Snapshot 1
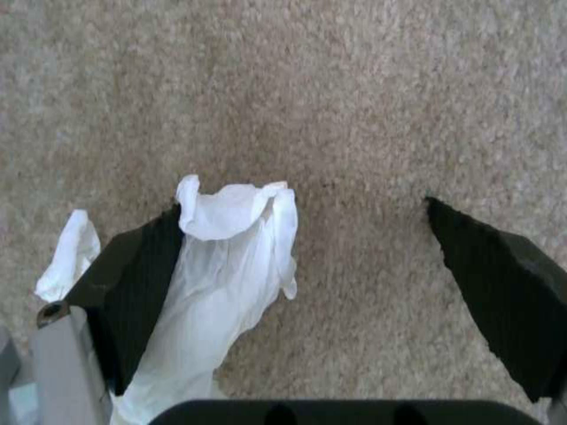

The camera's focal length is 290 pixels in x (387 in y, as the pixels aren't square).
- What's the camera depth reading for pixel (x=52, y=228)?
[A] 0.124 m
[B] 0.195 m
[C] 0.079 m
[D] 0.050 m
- A
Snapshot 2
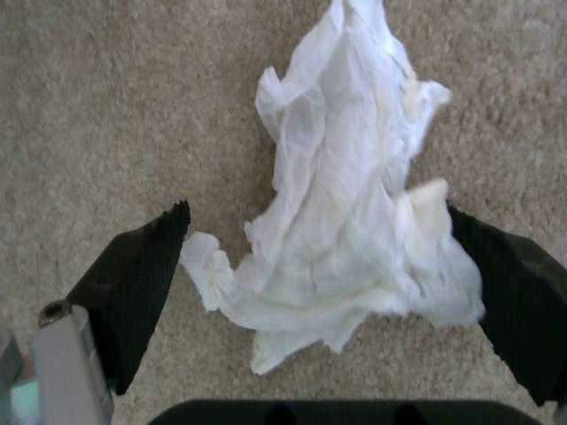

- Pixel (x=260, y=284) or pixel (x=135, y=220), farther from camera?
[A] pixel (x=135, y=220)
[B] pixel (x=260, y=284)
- A
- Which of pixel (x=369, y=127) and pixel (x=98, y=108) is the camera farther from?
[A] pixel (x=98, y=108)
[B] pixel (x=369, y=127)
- A
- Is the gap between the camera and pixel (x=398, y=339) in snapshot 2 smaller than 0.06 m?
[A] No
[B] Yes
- A
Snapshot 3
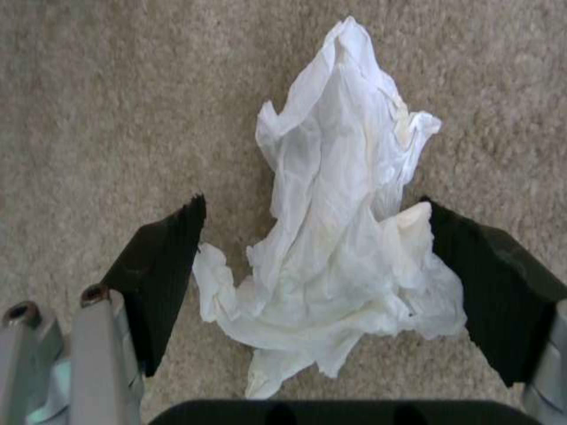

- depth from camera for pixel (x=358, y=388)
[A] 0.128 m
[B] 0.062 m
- A
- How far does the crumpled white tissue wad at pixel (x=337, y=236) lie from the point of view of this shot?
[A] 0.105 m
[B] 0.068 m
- A
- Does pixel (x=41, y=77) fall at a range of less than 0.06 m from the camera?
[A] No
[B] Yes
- A
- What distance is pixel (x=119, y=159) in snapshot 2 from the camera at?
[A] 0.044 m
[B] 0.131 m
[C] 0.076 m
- B
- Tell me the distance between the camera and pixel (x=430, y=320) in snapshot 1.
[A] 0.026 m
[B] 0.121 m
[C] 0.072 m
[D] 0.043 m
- B
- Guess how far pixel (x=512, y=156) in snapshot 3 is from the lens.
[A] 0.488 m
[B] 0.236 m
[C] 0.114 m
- C
